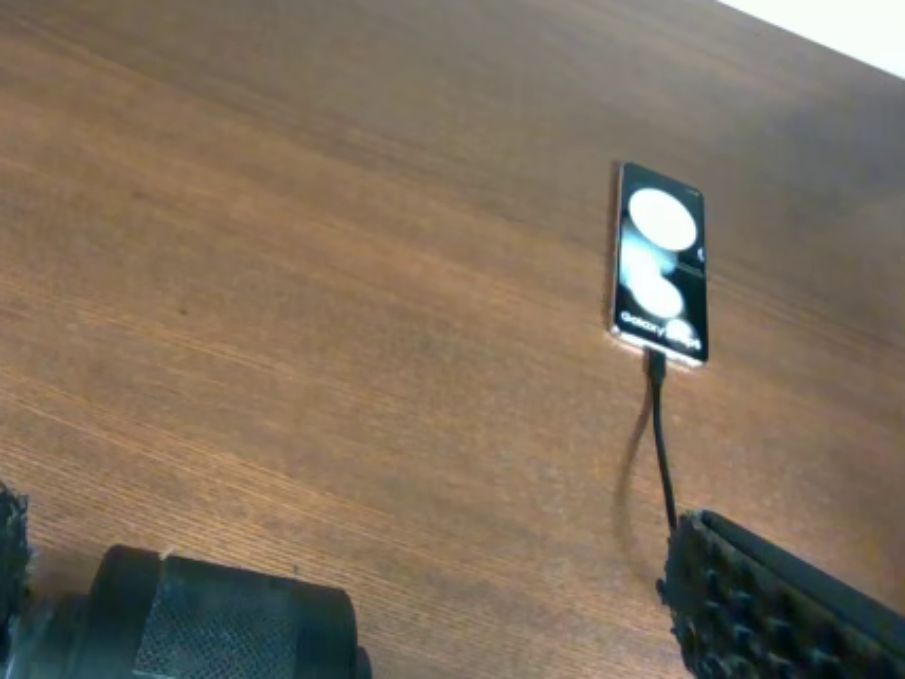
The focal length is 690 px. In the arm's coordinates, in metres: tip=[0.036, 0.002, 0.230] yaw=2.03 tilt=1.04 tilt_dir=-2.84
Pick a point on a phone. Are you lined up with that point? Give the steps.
Phone: at (658, 316)
Spot straight below the gripper: (211, 666)
Offset right in the picture ≈ 0.274 m
Offset up in the picture ≈ 0.216 m
Picture right, in the arm's axes = (cos(yaw), sin(yaw)) = (cos(2.03), sin(2.03)) = (-0.443, 0.896)
Picture up, in the arm's axes = (-sin(yaw), cos(yaw)) = (-0.896, -0.443)
Move = offset right · picture right + offset up · picture up = 0.274 · (-0.443, 0.896) + 0.216 · (-0.896, -0.443) = (-0.315, 0.150) m
New position = tip + move = (0.036, 0.002) + (-0.315, 0.150) = (-0.279, 0.152) m
Distance to move = √((-0.315)² + 0.150²) = 0.349 m
Lined up (within 0.02 m)? 0.349 ≥ 0.02, so no
